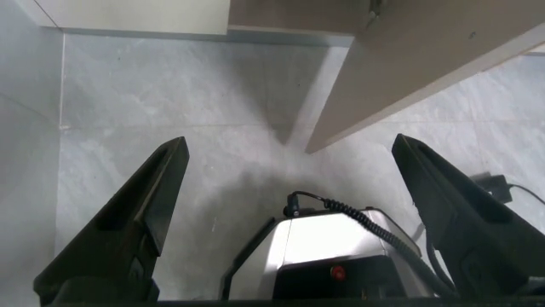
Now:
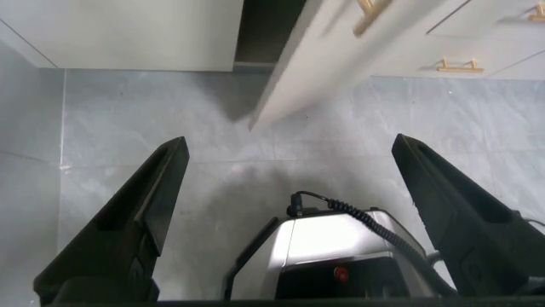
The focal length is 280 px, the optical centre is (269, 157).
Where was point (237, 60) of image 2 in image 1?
[230, 23]
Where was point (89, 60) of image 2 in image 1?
[89, 18]
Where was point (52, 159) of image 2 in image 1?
[52, 116]
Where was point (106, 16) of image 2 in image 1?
out of view
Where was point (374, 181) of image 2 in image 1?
[365, 146]
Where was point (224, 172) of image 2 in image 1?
[219, 135]
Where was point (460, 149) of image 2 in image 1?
[447, 118]
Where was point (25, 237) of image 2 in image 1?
[27, 184]
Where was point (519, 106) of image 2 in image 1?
[502, 79]
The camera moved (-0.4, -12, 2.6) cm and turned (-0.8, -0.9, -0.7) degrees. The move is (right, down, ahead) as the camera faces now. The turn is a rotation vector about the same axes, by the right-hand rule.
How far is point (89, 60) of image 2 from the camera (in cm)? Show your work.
In image 1: (89, 18)
Lens distortion: small
Without the rotation = (89, 18) rotated by (0.8, 0.9, 0.7) degrees = (96, 12)
Parallax in y = 12 - 60 = -48 px
Pixels from centre = 12 - 157 = -145 px
Depth = (focal length · move down - pixels from centre · move ahead) / parallax = (280 · (-12) - (-145) · 2.6) / (-48) = (-3360 - (-377)) / (-48) = -2983 / (-48) = 62.1 cm
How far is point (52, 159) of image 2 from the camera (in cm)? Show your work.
In image 1: (52, 116)
Lens distortion: small
Without the rotation = (52, 116) rotated by (0.8, 0.9, 0.7) degrees = (59, 110)
Parallax in y = 110 - 159 = -49 px
Pixels from centre = 110 - 157 = -47 px
Depth = (focal length · move down - pixels from centre · move ahead) / parallax = (280 · (-12) - (-47) · 2.6) / (-49) = (-3360 - (-122.2)) / (-49) = -3237.8 / (-49) = 66.1 cm
